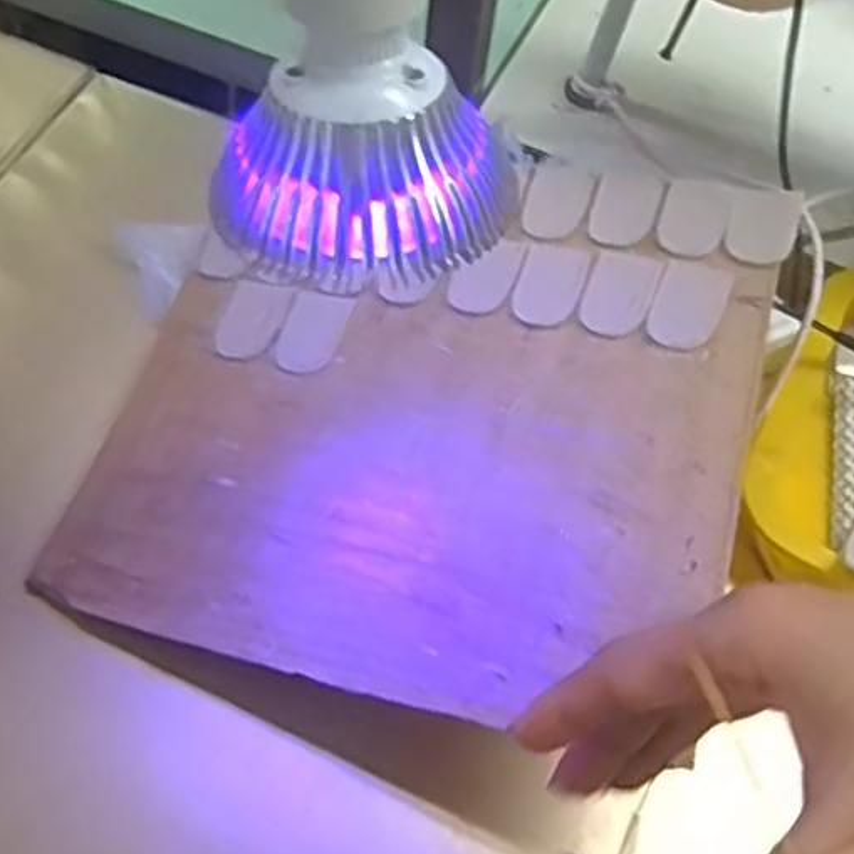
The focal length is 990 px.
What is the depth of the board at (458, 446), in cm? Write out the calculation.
Endpoints: (36, 557), (731, 557)
Physical size ≈ 33.3 cm
Apparent size = 731 − 36 = 695 px
Depth = focal length × physical size / apparent size = 990 × 33.3 / 695 = 47.4 cm
